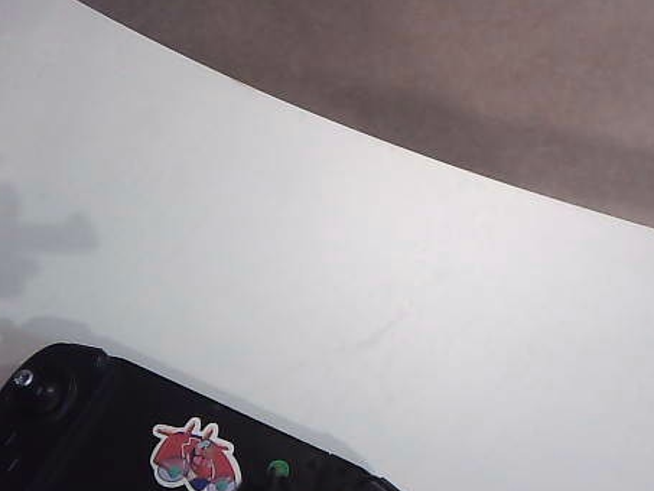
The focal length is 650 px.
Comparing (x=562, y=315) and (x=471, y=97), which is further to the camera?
(x=471, y=97)

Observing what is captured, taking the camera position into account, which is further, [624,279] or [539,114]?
[539,114]

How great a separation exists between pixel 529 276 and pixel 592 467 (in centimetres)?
10.4

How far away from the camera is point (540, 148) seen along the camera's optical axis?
129.5 centimetres

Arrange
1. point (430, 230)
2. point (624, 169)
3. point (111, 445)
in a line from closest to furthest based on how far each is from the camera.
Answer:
point (111, 445), point (430, 230), point (624, 169)

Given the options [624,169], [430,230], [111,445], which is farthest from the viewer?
[624,169]

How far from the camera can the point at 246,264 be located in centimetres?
38.2

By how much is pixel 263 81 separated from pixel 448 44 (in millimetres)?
409

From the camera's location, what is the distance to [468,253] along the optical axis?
0.377 meters

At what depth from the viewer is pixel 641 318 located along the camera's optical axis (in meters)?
0.353

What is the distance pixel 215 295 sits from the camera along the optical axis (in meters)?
0.375

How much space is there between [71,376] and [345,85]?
1.158 metres

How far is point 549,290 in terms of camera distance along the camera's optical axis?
364 millimetres

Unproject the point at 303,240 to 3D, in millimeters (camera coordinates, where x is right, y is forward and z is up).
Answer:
(-14, 387, 3)

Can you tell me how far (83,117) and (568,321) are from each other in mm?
329

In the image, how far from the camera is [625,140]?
129.2 centimetres

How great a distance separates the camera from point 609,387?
0.338 meters

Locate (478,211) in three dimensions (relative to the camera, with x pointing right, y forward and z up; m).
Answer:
(0.090, 0.389, 0.020)

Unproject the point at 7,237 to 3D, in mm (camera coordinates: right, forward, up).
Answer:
(-192, 399, 5)

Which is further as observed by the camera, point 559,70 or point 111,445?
point 559,70

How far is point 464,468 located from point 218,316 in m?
0.153

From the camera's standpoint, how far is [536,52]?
140.6 cm

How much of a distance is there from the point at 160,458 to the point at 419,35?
130.0 centimetres
